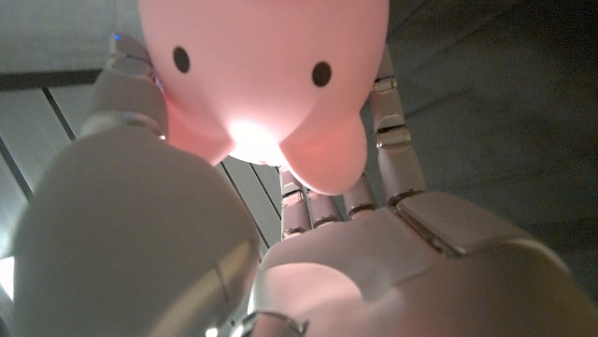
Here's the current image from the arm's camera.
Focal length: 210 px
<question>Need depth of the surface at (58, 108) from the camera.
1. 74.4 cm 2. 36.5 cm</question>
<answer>1</answer>
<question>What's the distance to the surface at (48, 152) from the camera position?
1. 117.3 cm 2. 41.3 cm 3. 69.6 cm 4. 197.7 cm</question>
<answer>3</answer>
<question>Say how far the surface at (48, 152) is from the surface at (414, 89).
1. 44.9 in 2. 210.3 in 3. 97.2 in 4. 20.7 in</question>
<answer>1</answer>
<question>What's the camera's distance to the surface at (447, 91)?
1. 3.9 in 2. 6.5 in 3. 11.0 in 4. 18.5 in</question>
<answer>4</answer>
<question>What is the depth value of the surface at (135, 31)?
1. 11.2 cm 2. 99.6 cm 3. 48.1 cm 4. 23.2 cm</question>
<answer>2</answer>
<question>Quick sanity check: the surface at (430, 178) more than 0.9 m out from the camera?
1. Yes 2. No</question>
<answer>2</answer>
